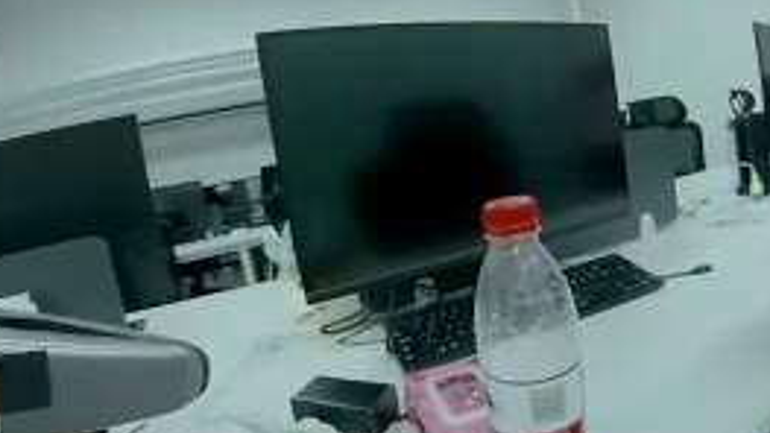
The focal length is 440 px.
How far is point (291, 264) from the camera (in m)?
1.276
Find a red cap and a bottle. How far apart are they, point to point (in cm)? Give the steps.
Red cap: pixel (505, 217), depth: about 24.5 cm
Bottle: pixel (525, 305), depth: about 24.1 cm
Offset in the image plane: about 5.0 cm
Depth offset = 24.5 - 24.1 = 0.4 cm
Distance = sqrt(offset in the image plane^2 + depth offset^2) = sqrt(5.0^2 + 0.4^2) = 5.0 cm
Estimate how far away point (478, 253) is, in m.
0.666
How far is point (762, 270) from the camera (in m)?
0.617
